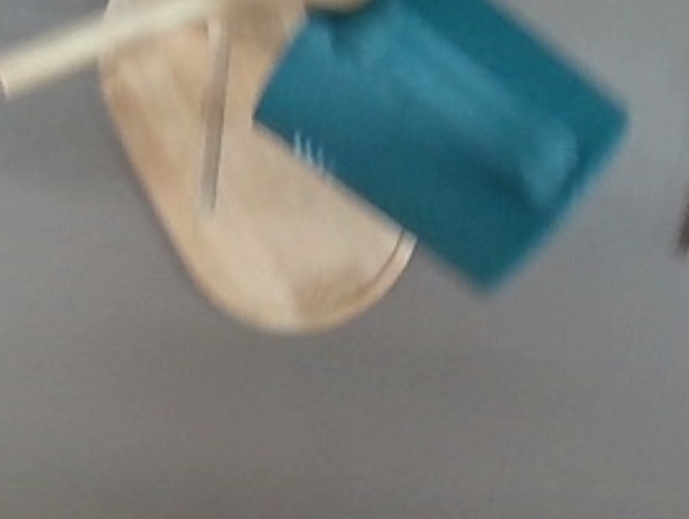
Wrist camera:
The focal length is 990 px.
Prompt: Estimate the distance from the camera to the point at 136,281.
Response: 52.6 centimeters.

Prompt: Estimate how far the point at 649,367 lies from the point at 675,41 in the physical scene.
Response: 19.8 centimeters.

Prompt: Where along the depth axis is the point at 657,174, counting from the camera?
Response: 59.8 centimeters.

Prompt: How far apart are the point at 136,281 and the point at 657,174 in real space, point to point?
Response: 31.3 centimeters.

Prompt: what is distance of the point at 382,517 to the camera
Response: 59.3 centimeters.

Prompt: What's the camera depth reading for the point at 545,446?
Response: 61.4 centimeters.

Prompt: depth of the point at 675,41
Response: 58.4 centimeters.

